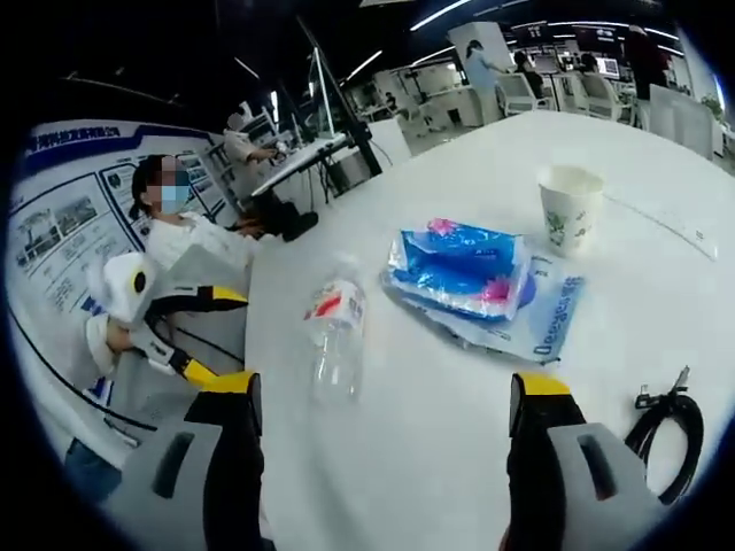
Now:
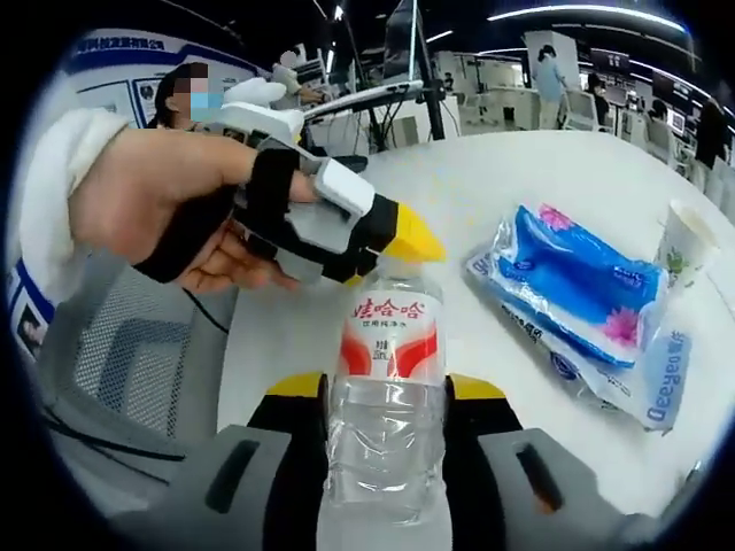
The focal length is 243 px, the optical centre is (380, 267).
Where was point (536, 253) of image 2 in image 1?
[423, 258]
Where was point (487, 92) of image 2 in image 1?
[429, 100]
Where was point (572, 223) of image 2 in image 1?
[457, 224]
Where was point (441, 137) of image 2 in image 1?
[378, 171]
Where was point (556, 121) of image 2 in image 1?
[497, 109]
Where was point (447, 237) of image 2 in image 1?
[373, 263]
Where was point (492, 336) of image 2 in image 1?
[401, 323]
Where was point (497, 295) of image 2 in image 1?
[400, 295]
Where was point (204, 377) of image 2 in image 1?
hidden
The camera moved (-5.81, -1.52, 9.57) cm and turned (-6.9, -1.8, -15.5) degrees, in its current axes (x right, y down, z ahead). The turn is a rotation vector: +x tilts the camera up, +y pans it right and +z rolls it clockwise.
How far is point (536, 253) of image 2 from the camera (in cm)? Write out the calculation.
Same point in image 1: (423, 258)
Lens distortion: too large to triangulate
Depth by eye: about 15.0 cm
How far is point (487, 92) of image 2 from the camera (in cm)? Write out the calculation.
Same point in image 1: (429, 100)
Lens distortion: too large to triangulate
Depth by eye: about 347.2 cm
